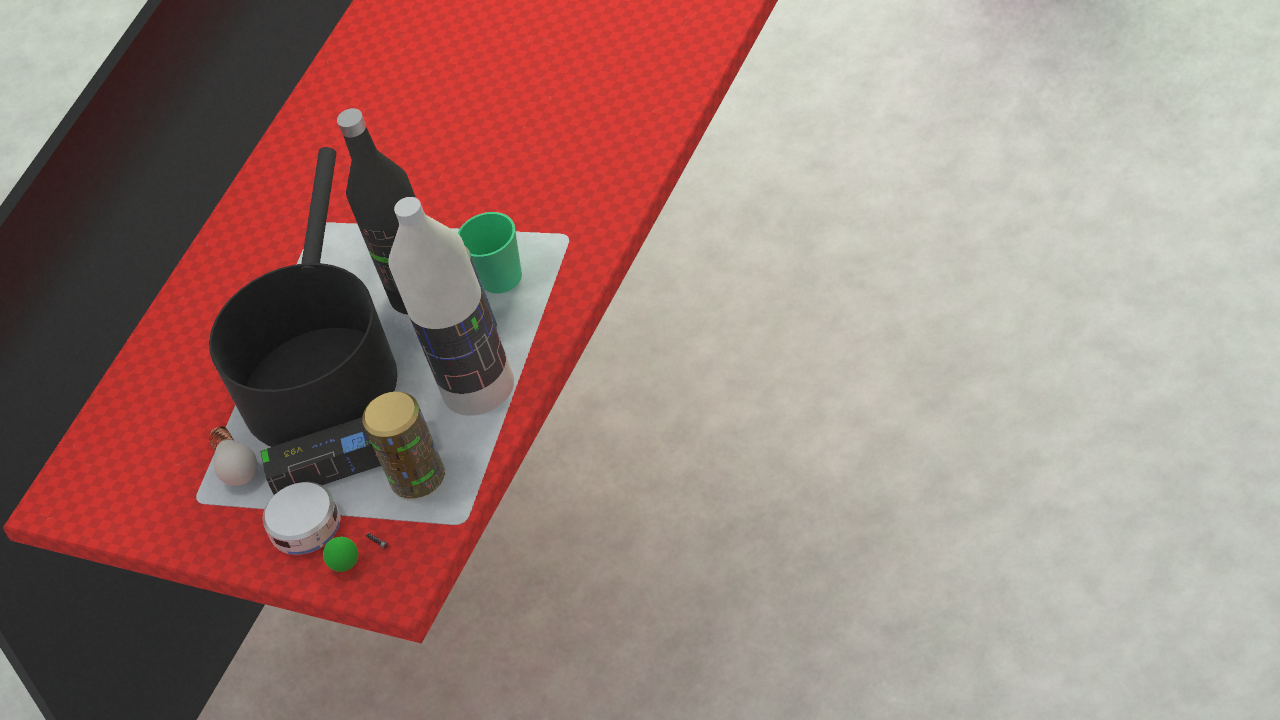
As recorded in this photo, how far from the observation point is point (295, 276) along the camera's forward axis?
367.3 centimetres

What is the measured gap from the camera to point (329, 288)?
3.682 metres

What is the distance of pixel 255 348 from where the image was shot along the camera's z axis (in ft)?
12.171

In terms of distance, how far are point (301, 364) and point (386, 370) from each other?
5.46 inches

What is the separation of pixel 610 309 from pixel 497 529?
0.430m

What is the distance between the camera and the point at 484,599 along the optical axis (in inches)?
171.04

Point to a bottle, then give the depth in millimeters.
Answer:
(449, 312), 3468 millimeters

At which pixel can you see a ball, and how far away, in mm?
[340, 554], 3458 mm

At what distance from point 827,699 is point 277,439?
91.2 cm

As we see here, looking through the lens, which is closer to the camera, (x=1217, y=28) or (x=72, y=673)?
(x=72, y=673)

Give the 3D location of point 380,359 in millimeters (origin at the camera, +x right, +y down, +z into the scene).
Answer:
(-304, -1, 3603)

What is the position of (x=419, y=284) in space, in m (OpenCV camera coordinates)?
(-0.246, -0.084, 3.430)

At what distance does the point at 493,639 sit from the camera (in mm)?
4294

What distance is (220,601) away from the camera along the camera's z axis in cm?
431.5

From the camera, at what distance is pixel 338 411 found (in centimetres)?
357.8

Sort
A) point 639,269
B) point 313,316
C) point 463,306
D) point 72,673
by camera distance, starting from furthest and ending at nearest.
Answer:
point 639,269, point 72,673, point 313,316, point 463,306

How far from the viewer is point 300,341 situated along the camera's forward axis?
373.4cm

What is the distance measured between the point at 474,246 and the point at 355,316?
167mm
